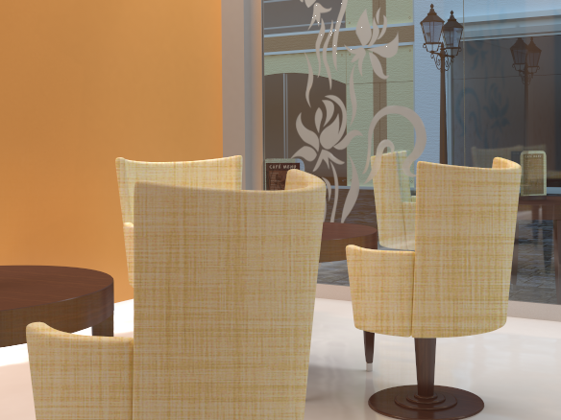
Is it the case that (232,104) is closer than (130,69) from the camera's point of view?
No

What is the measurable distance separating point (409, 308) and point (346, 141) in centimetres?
269

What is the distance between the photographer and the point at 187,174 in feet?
16.1

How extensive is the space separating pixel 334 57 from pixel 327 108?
1.18 feet

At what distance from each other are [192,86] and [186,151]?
45cm

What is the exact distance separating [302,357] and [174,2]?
413cm

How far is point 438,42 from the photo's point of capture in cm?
534

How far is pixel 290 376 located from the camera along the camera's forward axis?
2.04 meters

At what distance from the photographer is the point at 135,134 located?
549 cm

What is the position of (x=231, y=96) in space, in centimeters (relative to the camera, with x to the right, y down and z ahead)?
(-36, -83, 617)

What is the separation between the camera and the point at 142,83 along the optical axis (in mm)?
5522

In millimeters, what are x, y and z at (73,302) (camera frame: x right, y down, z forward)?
(-554, 246, 2355)

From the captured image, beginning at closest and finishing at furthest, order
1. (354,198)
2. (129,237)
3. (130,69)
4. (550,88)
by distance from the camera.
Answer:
1. (129,237)
2. (550,88)
3. (130,69)
4. (354,198)

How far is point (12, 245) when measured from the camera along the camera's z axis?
4.75 m

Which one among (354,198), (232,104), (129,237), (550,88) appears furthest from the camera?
(232,104)

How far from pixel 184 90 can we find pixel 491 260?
318 centimetres

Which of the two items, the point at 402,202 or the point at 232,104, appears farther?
the point at 232,104

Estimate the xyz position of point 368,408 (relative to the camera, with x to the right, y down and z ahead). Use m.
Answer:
(0.36, 0.81, 3.52)

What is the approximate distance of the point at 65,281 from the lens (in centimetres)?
264

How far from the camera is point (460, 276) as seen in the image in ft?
10.4

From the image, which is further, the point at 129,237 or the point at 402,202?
the point at 402,202

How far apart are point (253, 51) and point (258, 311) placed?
4.43m

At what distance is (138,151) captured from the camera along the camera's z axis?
5522 mm
